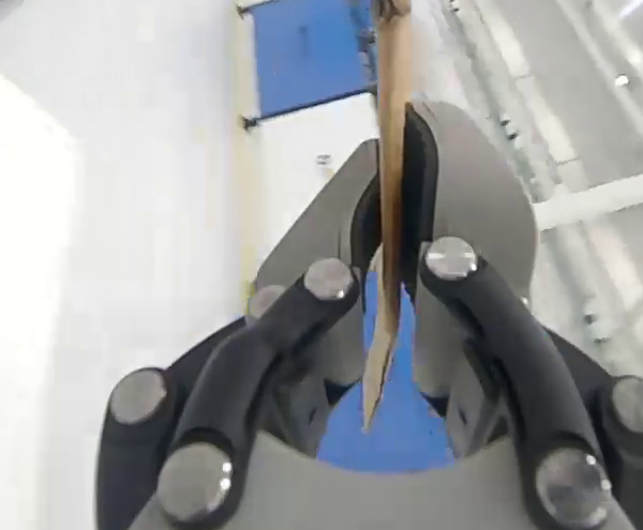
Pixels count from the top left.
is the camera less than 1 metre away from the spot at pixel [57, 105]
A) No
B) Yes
A

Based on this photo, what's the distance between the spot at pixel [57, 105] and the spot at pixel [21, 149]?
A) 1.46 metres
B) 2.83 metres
A

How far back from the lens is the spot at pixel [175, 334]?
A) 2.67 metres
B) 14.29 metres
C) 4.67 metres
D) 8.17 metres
A

